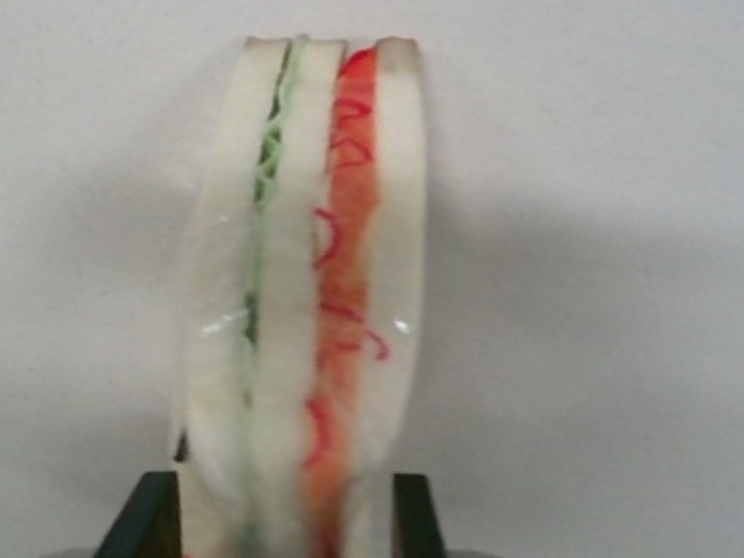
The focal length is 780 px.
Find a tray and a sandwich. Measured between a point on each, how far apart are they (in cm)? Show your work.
Tray: pixel (702, 131), depth ≈ 21.6 cm
Sandwich: pixel (305, 352), depth ≈ 15.7 cm
Gap in the image plane ≈ 12.1 cm
Depth gap = 21.6 − 15.7 = 5.9 cm
Straight-line distance = √(gap in the image plane² + depth gap²) = √(12.1² + 5.9²) = 13.5 cm
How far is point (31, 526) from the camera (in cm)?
24.3
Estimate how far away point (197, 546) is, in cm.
16.0
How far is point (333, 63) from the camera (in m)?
0.197
